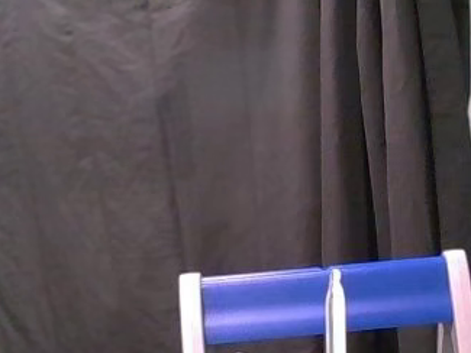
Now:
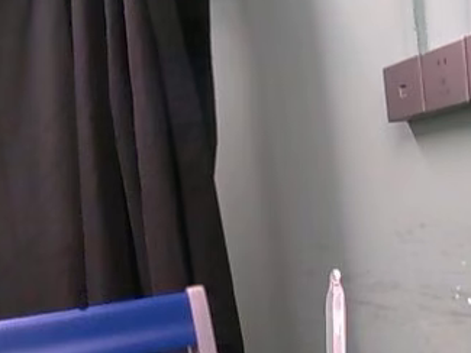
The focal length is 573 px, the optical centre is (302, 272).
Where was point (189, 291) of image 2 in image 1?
[446, 255]
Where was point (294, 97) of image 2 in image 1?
out of view
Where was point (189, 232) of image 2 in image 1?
[438, 192]
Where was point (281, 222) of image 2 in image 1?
out of view
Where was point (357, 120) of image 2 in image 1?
out of view
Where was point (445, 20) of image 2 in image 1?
out of view
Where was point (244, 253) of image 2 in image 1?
out of view
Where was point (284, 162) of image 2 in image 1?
out of view
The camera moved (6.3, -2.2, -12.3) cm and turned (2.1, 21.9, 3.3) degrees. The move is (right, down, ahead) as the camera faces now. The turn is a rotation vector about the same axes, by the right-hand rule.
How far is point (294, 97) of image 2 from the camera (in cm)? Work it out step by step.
Same point in image 1: out of view, so can't triangulate
Estimated depth: about 120.8 cm
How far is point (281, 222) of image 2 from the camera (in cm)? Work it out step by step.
Same point in image 1: out of view, so can't triangulate
Estimated depth: about 134.8 cm
